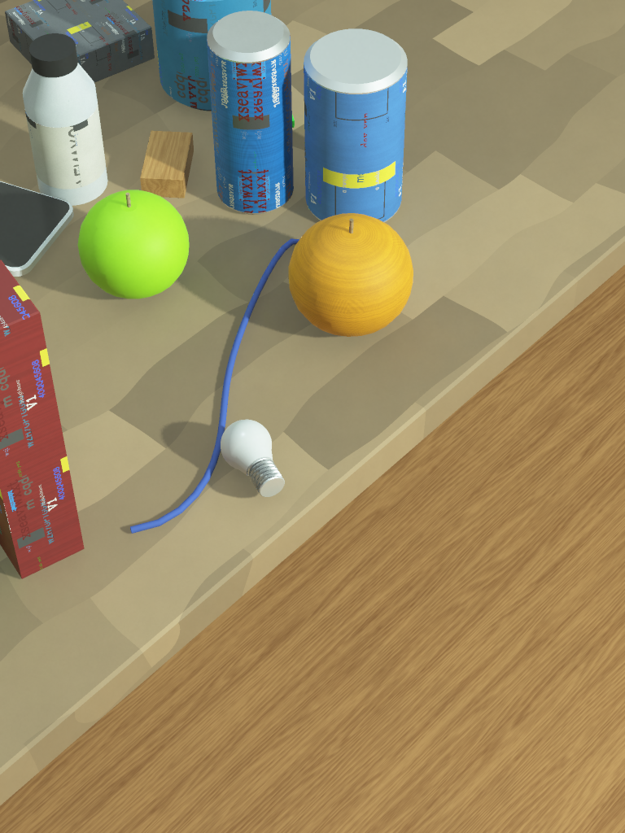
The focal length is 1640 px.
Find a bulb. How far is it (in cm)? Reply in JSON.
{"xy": [252, 455], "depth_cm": 95.0}
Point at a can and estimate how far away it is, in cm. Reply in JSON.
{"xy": [251, 111], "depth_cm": 105.2}
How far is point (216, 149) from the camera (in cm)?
109.5
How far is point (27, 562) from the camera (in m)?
0.915
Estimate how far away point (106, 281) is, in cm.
103.7
